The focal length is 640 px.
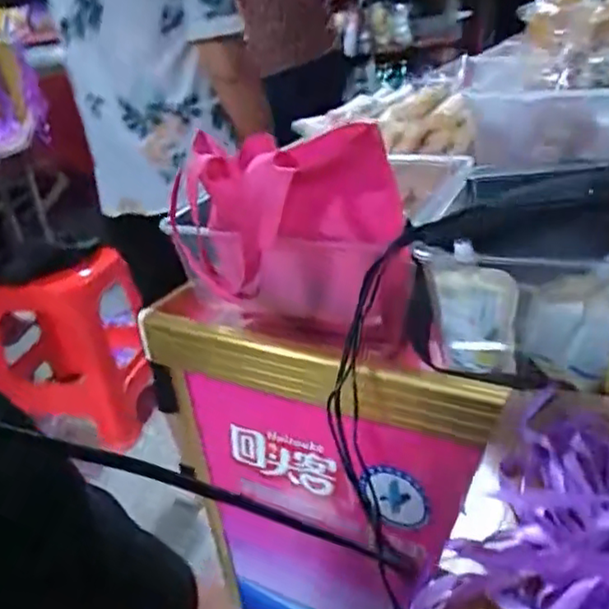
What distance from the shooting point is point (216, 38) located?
103.8 centimetres

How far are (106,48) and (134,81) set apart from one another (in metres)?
0.079

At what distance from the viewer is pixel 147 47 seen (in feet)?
3.526

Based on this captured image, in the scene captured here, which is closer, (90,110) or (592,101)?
(592,101)

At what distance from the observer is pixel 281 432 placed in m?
0.777

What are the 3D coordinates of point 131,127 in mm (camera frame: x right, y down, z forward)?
(-310, -317, 1142)

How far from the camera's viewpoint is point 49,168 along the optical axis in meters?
2.209

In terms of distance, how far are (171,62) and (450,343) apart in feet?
2.372

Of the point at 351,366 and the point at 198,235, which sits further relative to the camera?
the point at 198,235

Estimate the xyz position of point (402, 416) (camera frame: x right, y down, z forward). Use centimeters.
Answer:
(9.7, 11.2, 63.8)

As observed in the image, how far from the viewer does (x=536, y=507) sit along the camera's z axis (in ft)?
1.307

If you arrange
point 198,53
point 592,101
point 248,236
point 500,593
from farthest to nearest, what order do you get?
point 198,53 → point 592,101 → point 248,236 → point 500,593

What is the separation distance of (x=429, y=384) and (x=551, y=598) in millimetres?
280

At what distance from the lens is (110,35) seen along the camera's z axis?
109.7 centimetres

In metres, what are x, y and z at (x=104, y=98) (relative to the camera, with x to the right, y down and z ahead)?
(-0.360, -0.372, 1.151)

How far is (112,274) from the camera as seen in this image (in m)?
1.869

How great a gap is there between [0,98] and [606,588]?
6.731 ft

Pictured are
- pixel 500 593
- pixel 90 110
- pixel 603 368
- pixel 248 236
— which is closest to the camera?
pixel 500 593

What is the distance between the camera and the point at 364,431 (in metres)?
0.679

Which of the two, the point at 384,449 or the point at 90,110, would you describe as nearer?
the point at 384,449

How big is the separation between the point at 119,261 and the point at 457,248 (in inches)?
58.00

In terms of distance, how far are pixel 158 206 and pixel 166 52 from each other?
0.260 m

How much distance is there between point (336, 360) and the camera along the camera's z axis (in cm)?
66.3
